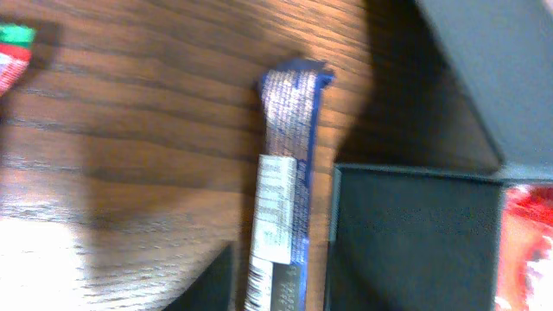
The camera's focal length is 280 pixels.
According to the wrist camera, the blue snack wrapper sits relative to the claw's center line at five centimetres up.
The remaining forward travel before the fingers are even with the blue snack wrapper is five centimetres.
